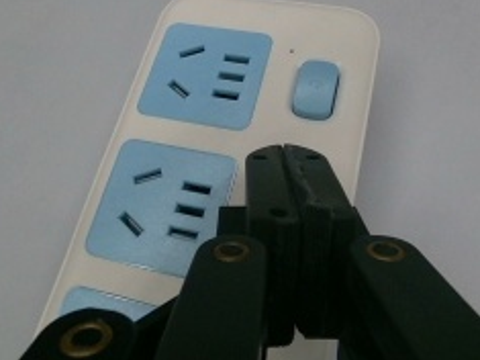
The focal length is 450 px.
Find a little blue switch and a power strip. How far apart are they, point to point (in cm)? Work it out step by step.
Little blue switch: at (315, 91), depth ≈ 12.6 cm
Power strip: at (256, 76), depth ≈ 13.1 cm
Offset in the image plane ≈ 1.8 cm
Depth offset = 13.1 − 12.6 = 0.5 cm
Total distance = √(offset in the image plane² + depth offset²) = √(1.8² + 0.5²) = 1.9 cm
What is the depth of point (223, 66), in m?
0.134
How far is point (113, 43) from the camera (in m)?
0.179
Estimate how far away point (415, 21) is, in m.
0.170
